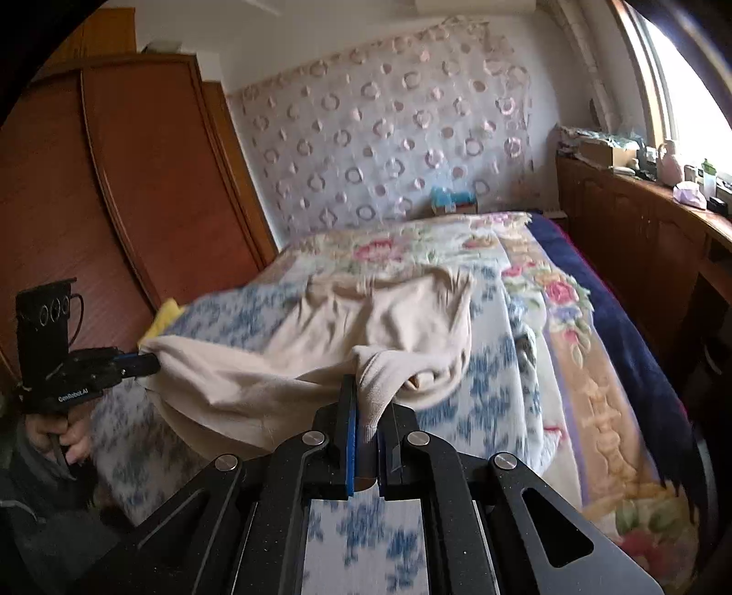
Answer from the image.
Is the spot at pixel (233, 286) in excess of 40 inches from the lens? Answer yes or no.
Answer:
yes
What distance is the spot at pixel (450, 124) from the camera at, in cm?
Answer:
approximately 163.9 centimeters
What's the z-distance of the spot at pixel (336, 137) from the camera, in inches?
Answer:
approximately 74.0 inches
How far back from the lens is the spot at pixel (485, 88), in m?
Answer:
approximately 1.389 meters
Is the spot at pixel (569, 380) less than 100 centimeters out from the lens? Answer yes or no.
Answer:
yes
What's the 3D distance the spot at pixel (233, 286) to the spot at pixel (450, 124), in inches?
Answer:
approximately 69.9 inches
